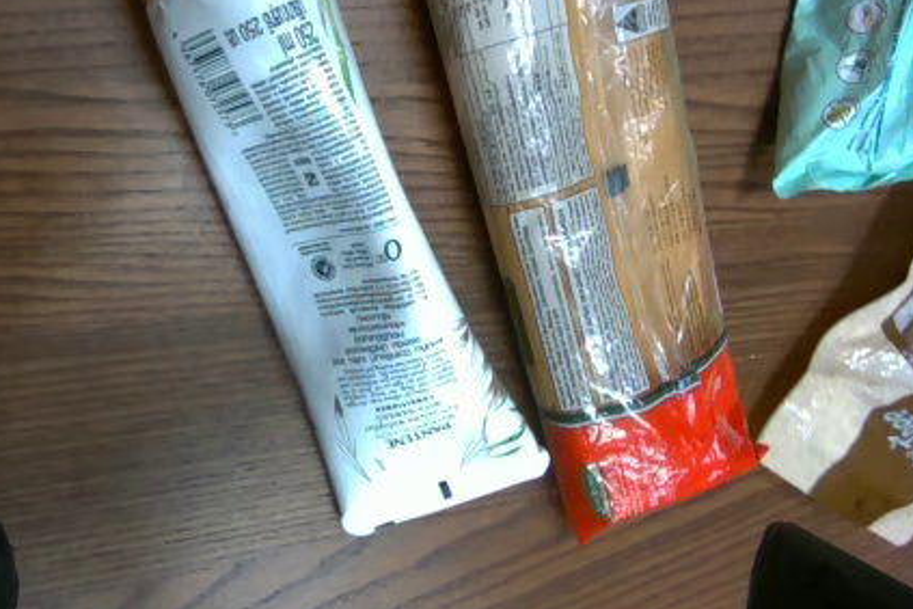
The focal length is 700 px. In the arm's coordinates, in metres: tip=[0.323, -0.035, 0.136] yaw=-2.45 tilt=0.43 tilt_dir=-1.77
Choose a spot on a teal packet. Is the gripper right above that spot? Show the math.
Teal packet: pixel (866, 124)
Spot straight below the gripper: (220, 333)
Error right in the image ≈ 0.242 m
Error up in the image ≈ 0.073 m
Image right, in the arm's axes = (cos(yaw), sin(yaw)) = (cos(-2.45), sin(-2.45)) = (-0.770, -0.638)
Image up, in the arm's axes = (-sin(yaw), cos(yaw)) = (0.638, -0.770)
Move = error right · image right + error up · image up = 0.242 · (-0.770, -0.638) + 0.073 · (0.638, -0.770) = (-0.140, -0.211) m
Target = tip + move = (0.323, -0.035) + (-0.140, -0.211) = (0.183, -0.246) m
Length of the move = √((-0.140)² + (-0.211)²) = 0.253 m
Lined up (within 0.02 m)? 0.253 ≥ 0.02, so no
